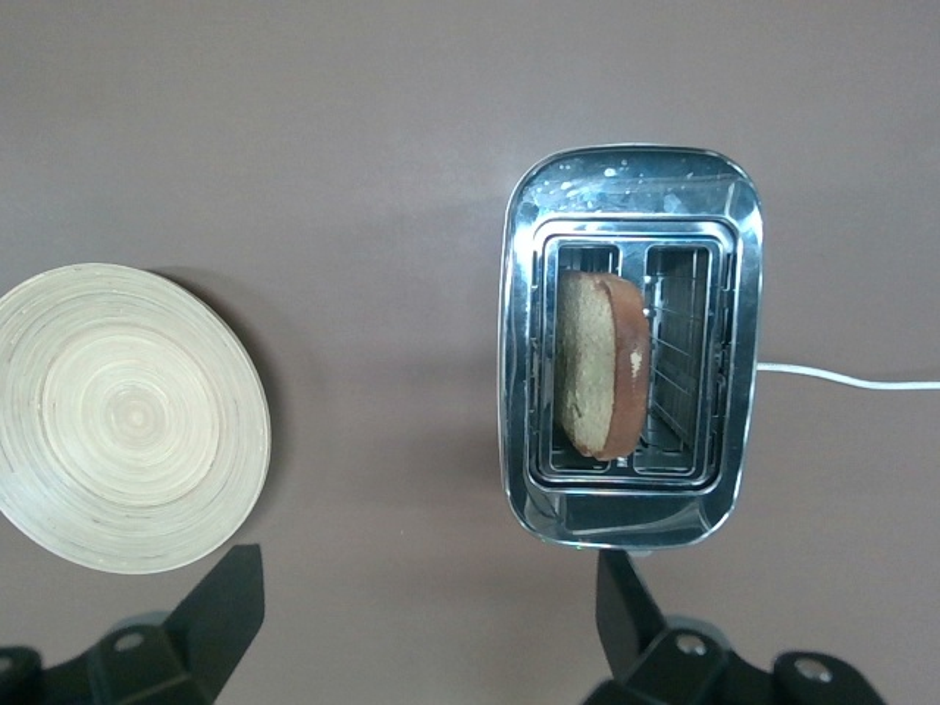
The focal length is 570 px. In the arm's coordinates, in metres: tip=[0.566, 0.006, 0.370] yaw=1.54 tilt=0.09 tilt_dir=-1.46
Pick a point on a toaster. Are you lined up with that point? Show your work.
Toaster: pixel (664, 219)
Going straight down, the gripper lands at: (493, 366)
Gap right in the image: about 0.109 m
Gap up in the image: about 0.114 m
Image right, in the arm's axes = (cos(yaw), sin(yaw)) = (cos(1.54), sin(1.54)) = (0.031, 1.000)
Image up, in the arm's axes = (-sin(yaw), cos(yaw)) = (-1.000, 0.031)
Move = gap right * image right + gap up * image up = 0.109 * (0.031, 1.000) + 0.114 * (-1.000, 0.031) = (-0.111, 0.113) m
Goal = tip + move = (0.566, 0.006) + (-0.111, 0.113) = (0.455, 0.119) m
Distance to move = sqrt((-0.111)^2 + 0.113^2) = 0.158 m
Lined up (within 0.02 m)? 0.158 >= 0.02, so no
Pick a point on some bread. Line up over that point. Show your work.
Bread: pixel (602, 326)
Going straight down, the gripper lands at: (493, 366)
Gap right in the image: about 0.069 m
Gap up in the image: about 0.054 m
Image right, in the arm's axes = (cos(yaw), sin(yaw)) = (cos(1.54), sin(1.54)) = (0.031, 1.000)
Image up, in the arm's axes = (-sin(yaw), cos(yaw)) = (-1.000, 0.031)
Move = gap right * image right + gap up * image up = 0.069 * (0.031, 1.000) + 0.054 * (-1.000, 0.031) = (-0.052, 0.071) m
Goal = tip + move = (0.566, 0.006) + (-0.052, 0.071) = (0.514, 0.077) m
Distance to move = sqrt((-0.052)^2 + 0.071^2) = 0.088 m
Lined up already (within 0.02 m)? 0.088 >= 0.02, so no
